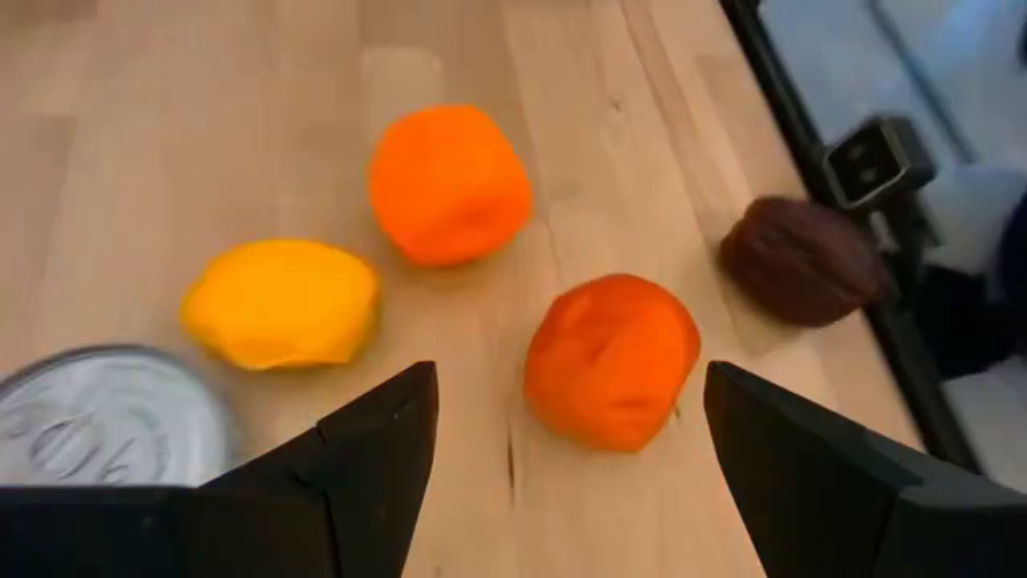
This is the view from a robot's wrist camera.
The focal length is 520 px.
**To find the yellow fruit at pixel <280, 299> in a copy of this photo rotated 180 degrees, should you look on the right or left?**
right

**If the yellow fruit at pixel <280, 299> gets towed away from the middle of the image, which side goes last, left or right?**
right

